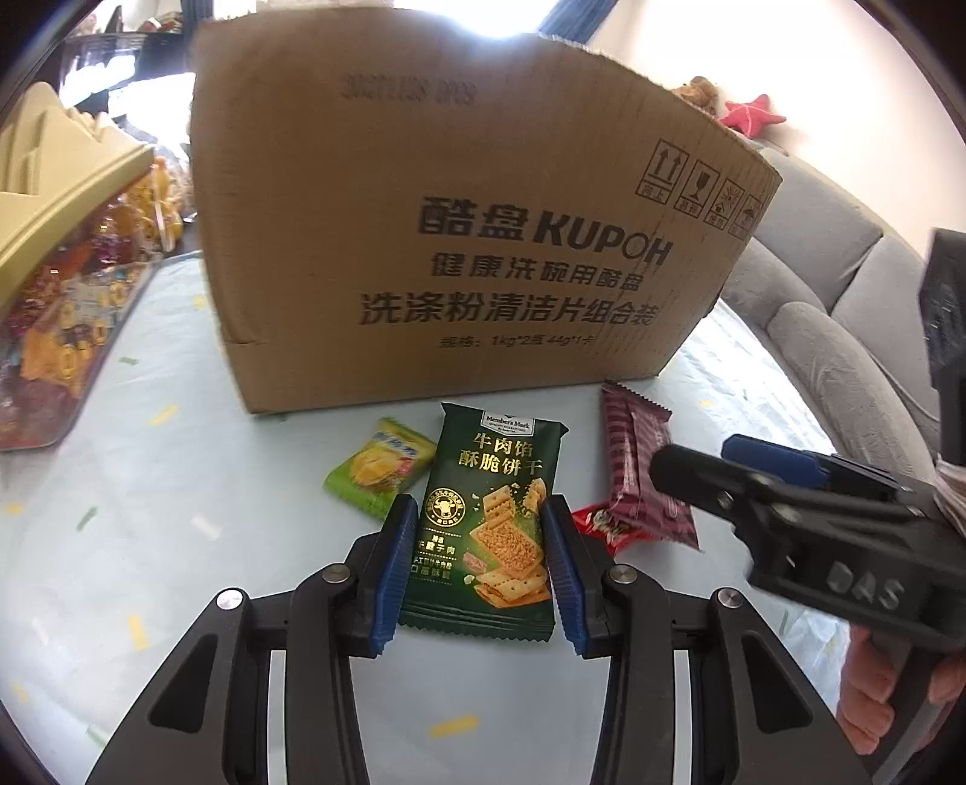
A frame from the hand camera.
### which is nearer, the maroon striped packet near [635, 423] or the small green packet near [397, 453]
The small green packet.

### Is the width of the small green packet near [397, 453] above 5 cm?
No.

